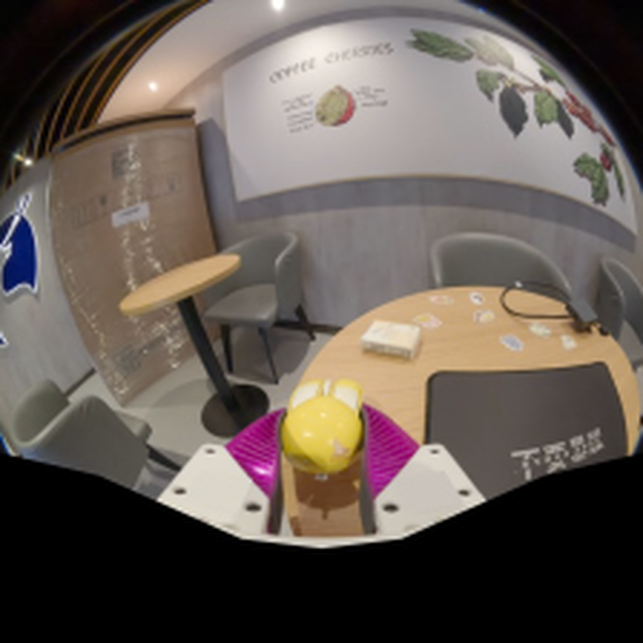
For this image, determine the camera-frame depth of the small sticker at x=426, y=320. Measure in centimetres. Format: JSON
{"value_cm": 36}
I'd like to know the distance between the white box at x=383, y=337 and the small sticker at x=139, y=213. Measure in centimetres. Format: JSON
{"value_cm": 172}
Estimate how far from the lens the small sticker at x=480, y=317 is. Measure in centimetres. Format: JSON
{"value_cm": 34}
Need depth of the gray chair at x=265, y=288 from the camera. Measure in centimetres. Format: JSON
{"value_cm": 170}
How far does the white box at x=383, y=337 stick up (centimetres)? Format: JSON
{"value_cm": 2}
